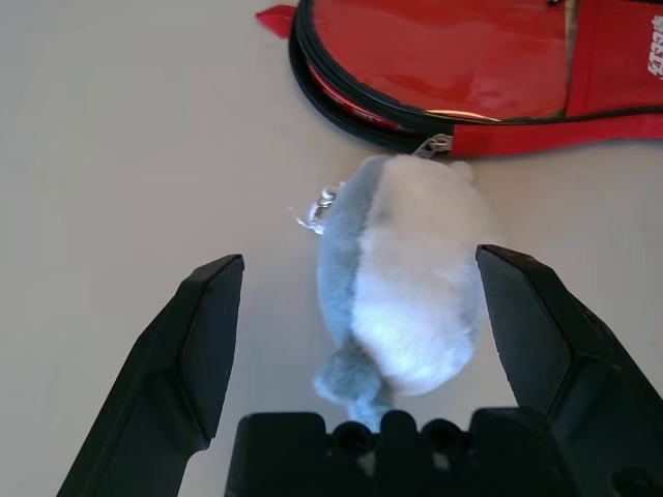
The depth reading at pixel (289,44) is 25 cm.
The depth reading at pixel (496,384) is 18 cm.
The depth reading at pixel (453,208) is 14 cm.
